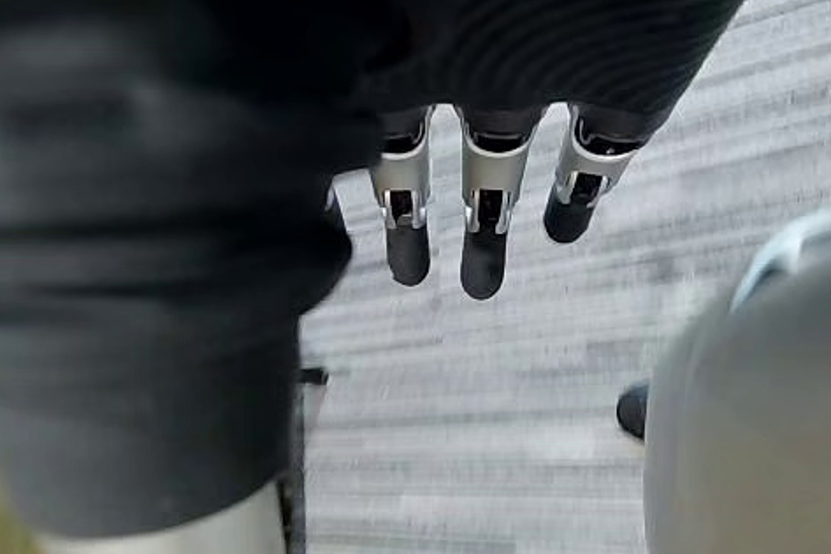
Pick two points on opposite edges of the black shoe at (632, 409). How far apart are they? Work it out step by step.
True span ≈ 5.0 cm
Edges: (630, 434), (634, 385)
Span in pixels = sqrt((634 - 630)^2 + (434 - 385)^2) = 49 px
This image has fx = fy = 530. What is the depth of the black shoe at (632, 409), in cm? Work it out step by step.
Depth = focal length * true span / span in pixels = 530 * 5.0 / 49 = 54.1 cm
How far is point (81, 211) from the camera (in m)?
0.041
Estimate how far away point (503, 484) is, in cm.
59.9
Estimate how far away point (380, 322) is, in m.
0.695
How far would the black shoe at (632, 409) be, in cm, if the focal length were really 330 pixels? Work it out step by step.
Depth = focal length * true span / span in pixels = 330 * 5.0 / 49 = 33.7 cm
